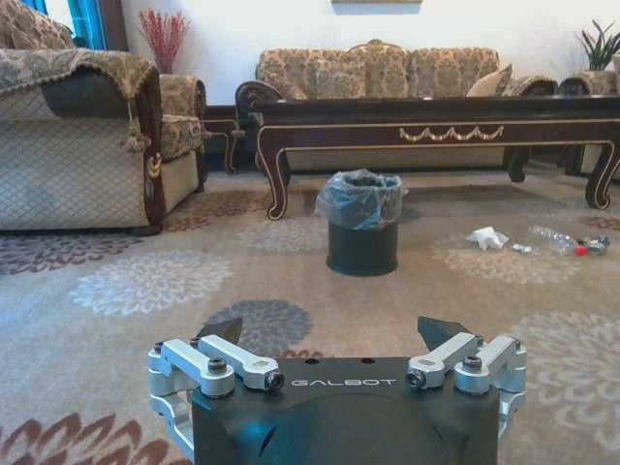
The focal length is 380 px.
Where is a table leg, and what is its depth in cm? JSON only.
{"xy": [597, 188], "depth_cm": 177.1}
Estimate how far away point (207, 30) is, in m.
3.315
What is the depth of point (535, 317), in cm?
89.3
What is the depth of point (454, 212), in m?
1.785
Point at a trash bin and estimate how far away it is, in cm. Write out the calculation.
Location: (360, 202)
Edges: (328, 220), (397, 225)
Apparent span = √((397 − 328)² + (225 − 220)²) = 69 px
True span ≈ 20.2 cm
Distance from the camera = focal length × true span / apparent span = 380 × 20.2 / 69 = 111.2 cm
